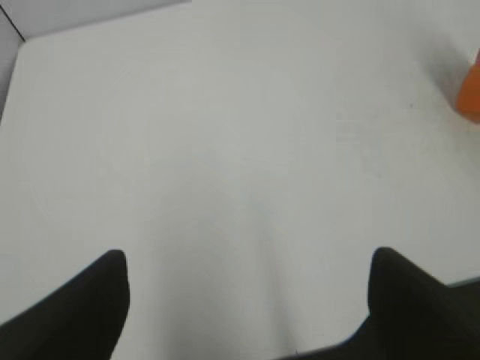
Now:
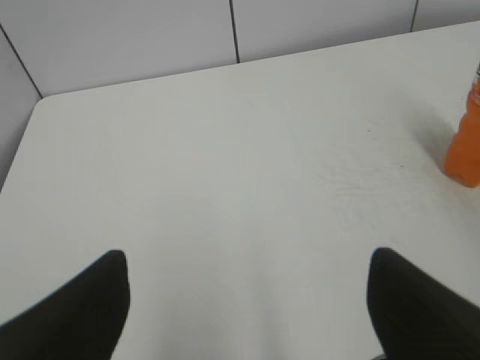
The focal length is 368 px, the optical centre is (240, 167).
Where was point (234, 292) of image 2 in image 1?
[238, 242]
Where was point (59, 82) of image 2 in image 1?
[40, 21]
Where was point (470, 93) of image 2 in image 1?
out of view
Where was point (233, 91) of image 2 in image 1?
[229, 25]
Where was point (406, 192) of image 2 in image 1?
[414, 133]
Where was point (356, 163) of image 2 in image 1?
[363, 102]
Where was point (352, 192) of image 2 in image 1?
[358, 134]
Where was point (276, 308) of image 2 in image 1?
[280, 256]
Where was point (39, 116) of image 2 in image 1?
[23, 61]
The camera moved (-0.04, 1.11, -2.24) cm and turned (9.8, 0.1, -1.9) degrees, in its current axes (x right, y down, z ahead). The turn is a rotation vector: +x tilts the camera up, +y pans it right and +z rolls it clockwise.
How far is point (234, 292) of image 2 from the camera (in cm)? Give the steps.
Match in image 1: (238, 242)
Lens distortion: small
With the camera's turn undone = (238, 242) rotated by (-9.8, -0.1, 1.9) degrees = (234, 310)
Shift in y = 310 - 292 = 18 px
Pixels from centre = 310 - 167 = 143 px
Depth = (focal length * move down - pixels from centre * move ahead) / shift = (368 * 1.11 - 143 * (-2.24)) / 18 = (408.48 - (-320.32)) / 18 = 728.8 / 18 = 40.5 cm
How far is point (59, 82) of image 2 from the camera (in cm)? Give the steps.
Match in image 1: (40, 21)
Lens distortion: small
With the camera's turn undone = (40, 21) rotated by (-9.8, -0.1, 1.9) degrees = (53, 84)
Shift in x = 53 - 59 = -6 px, too small to triangulate
Estimated depth ≈ 73.7 cm
